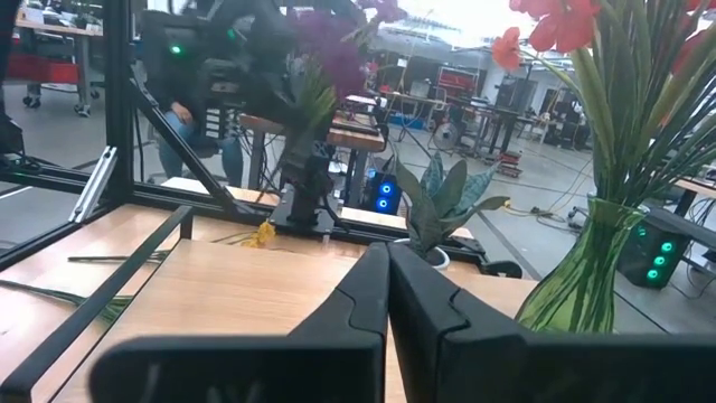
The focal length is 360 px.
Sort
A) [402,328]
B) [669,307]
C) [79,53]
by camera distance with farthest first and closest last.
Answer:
[79,53]
[669,307]
[402,328]

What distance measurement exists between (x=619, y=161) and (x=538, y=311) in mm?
125

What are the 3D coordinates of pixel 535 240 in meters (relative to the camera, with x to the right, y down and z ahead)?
(1.530, 0.343, 3.116)

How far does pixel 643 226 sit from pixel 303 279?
121.94 inches

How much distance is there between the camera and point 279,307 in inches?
10.92

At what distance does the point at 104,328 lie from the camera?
0.22 metres

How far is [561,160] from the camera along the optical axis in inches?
162.12

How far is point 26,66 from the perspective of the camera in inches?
138.63

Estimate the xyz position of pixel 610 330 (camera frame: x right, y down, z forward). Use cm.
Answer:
(18.1, 9.3, 25.8)

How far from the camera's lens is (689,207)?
8.947 ft

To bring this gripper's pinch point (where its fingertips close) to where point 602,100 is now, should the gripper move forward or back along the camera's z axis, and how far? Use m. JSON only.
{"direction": "forward", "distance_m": 0.103}

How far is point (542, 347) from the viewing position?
0.04 metres

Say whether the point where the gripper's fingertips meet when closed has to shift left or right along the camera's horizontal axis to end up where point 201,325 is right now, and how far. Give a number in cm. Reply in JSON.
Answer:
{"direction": "left", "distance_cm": 11.4}

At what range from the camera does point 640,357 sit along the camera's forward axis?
0.04 m

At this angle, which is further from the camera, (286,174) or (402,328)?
(286,174)

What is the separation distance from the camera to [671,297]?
249.7 centimetres

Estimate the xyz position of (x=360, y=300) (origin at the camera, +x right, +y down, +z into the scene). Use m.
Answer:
(0.001, 0.019, 0.070)

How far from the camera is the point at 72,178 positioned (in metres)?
0.71

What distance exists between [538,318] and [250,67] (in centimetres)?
39.3

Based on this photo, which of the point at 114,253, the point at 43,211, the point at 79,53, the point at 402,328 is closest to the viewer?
the point at 402,328

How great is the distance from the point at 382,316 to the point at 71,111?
5.08 metres

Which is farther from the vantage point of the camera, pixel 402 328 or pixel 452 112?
pixel 452 112

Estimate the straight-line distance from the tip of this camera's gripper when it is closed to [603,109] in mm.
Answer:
187

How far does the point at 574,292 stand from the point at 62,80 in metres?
4.78

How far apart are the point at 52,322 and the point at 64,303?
3.4 centimetres

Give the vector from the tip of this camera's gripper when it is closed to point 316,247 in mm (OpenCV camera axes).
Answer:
(-87, 70, 571)
